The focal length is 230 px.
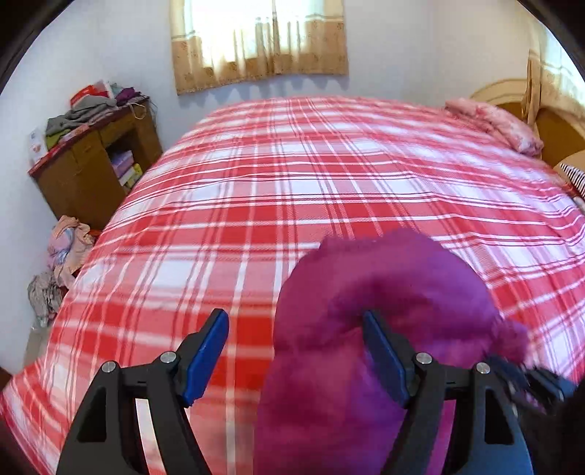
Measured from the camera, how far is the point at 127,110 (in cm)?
116.2

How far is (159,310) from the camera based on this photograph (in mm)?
199

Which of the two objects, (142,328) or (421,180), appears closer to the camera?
(142,328)

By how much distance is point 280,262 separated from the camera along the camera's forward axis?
240mm

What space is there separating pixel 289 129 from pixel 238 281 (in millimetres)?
500

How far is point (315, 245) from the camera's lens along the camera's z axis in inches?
10.16

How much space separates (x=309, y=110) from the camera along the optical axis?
73.5 cm

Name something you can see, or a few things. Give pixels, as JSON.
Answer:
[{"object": "purple jacket", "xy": [384, 311]}, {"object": "curtained window", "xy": [260, 40]}]

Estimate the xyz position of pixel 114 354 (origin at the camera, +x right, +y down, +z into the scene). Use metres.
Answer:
(-0.188, 0.108, 0.159)

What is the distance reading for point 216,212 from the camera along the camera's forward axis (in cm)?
30.7

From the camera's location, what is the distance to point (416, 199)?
314 mm

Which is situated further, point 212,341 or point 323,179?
point 323,179

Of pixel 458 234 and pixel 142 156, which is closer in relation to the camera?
pixel 458 234

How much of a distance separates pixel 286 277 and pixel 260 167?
0.256m

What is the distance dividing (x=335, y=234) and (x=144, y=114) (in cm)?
215.8

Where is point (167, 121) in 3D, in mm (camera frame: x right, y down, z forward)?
(-1234, -1265, 1664)

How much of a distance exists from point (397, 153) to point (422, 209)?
204 millimetres

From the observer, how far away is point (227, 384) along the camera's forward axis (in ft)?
0.504
